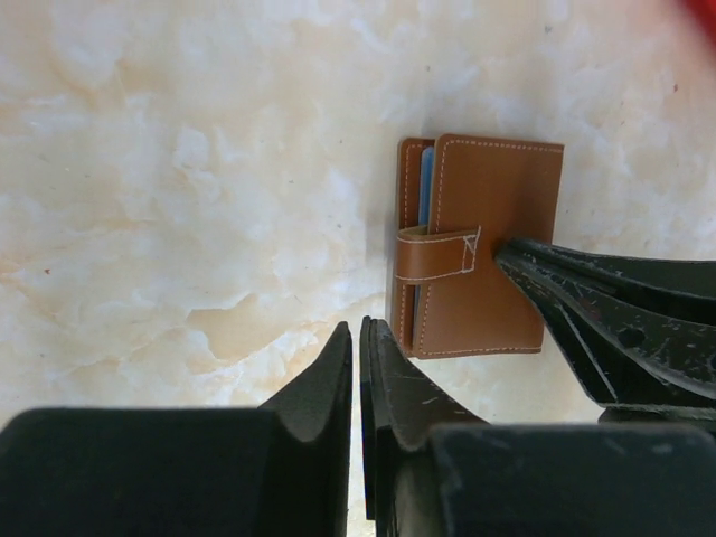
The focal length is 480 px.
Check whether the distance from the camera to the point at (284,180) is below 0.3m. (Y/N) Y
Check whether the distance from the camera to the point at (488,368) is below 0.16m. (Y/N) N
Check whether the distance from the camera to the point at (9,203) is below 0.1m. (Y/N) N
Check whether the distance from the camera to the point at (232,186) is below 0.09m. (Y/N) N
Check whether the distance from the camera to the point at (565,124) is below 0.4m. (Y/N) Y
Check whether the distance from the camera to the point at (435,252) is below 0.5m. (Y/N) Y
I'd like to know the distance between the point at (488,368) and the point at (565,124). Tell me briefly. They're about 0.130m apart.
